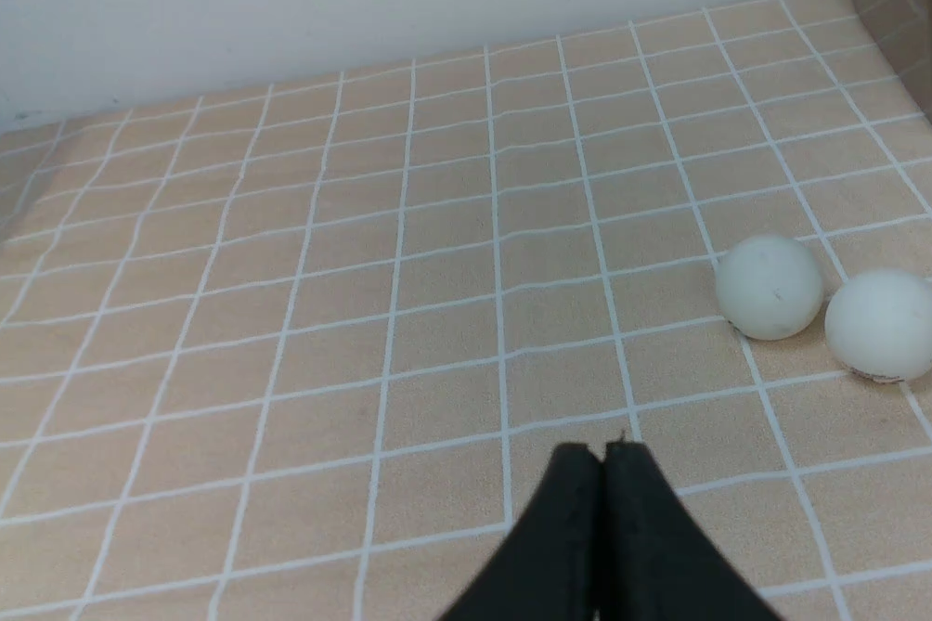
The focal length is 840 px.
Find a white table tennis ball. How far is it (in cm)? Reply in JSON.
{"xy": [768, 274], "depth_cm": 30.1}
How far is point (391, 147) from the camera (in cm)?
46.7
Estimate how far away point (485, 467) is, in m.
0.294
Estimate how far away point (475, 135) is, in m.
0.465
